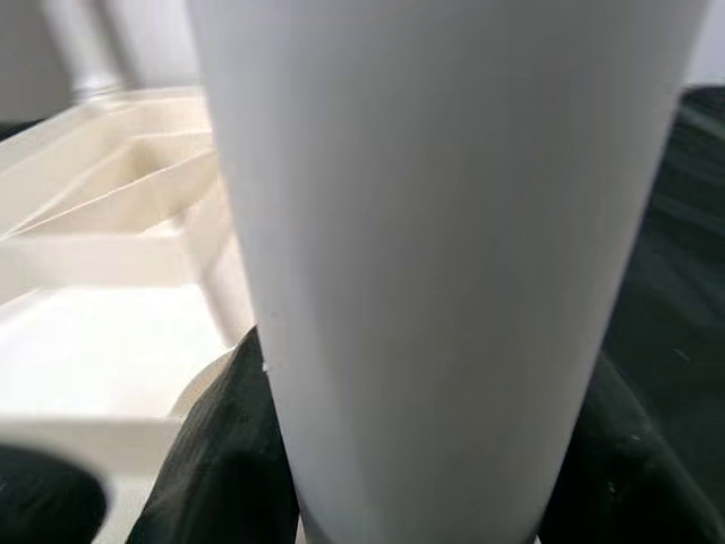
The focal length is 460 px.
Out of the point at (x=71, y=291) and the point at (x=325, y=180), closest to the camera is the point at (x=325, y=180).
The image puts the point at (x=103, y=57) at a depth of 47.7 cm.
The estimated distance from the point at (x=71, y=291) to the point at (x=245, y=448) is 24.1 cm.
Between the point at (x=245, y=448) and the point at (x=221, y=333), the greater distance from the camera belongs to the point at (x=221, y=333).
